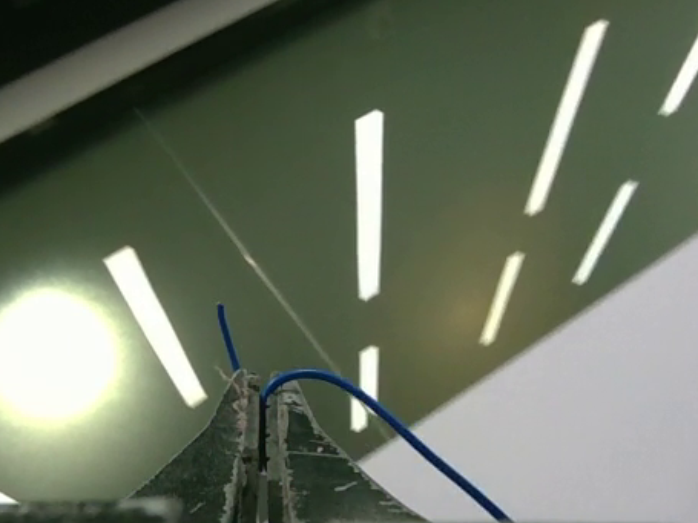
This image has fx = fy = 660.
measured depth of the surface at 114,9:
1.35 m.
the surface at 135,218 distance from the surface at 344,106:
0.46 m.
depth of the surface at 382,476:
0.81 m.
